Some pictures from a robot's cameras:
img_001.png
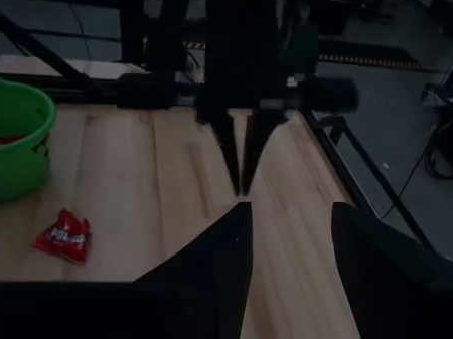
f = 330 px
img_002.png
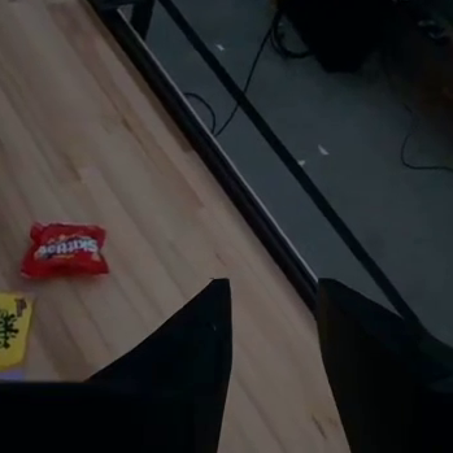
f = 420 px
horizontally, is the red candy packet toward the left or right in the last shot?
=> Left.
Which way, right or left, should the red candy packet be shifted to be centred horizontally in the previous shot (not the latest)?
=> Right.
